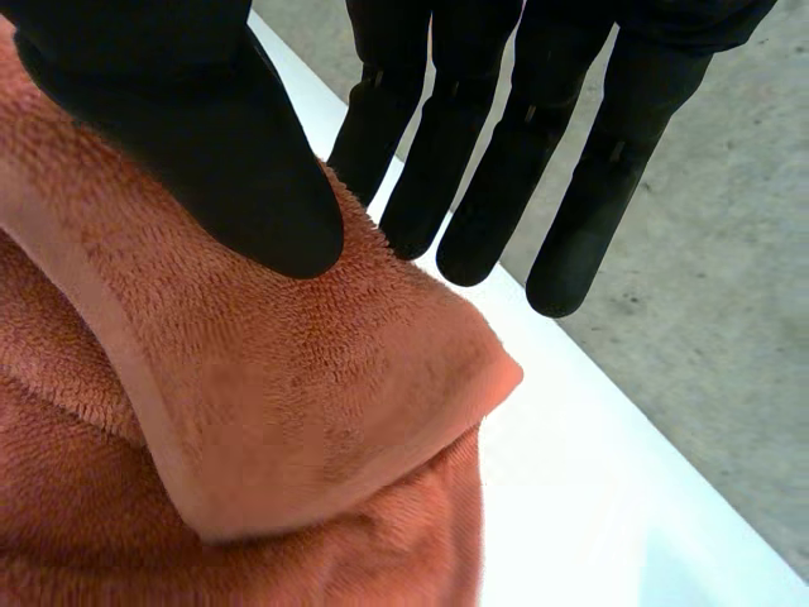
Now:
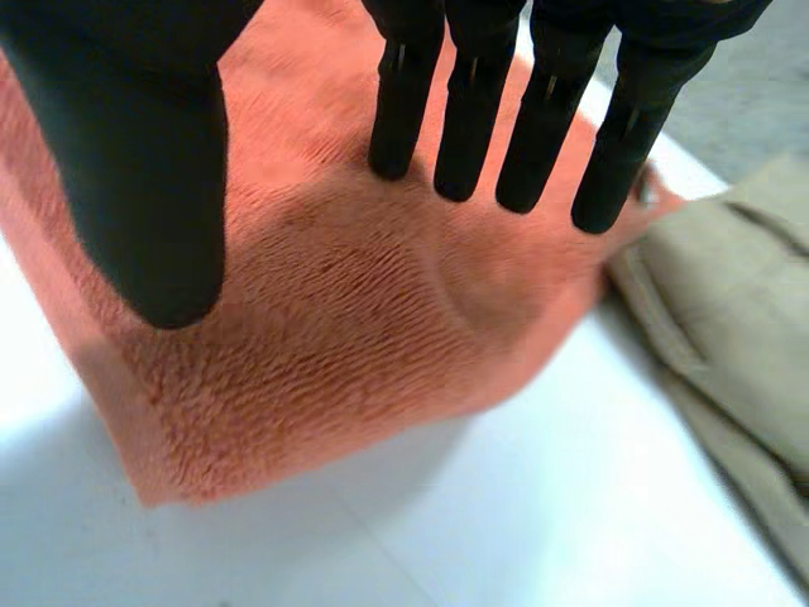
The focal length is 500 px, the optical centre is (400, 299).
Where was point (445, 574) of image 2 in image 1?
out of view
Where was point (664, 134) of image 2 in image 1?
[676, 449]
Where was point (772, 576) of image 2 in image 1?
out of view
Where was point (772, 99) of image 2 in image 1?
[783, 444]
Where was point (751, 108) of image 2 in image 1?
[763, 446]
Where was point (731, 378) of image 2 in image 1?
out of view
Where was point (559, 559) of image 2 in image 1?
out of view
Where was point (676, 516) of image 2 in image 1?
out of view
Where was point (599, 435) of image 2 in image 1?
out of view
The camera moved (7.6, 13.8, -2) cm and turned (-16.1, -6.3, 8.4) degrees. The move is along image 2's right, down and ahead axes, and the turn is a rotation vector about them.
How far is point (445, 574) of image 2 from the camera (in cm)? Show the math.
Same point in image 1: out of view, so can't triangulate
Estimated depth ≈ 12.5 cm
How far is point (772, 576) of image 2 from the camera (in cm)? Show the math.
Same point in image 1: out of view, so can't triangulate
Estimated depth ≈ 17.5 cm
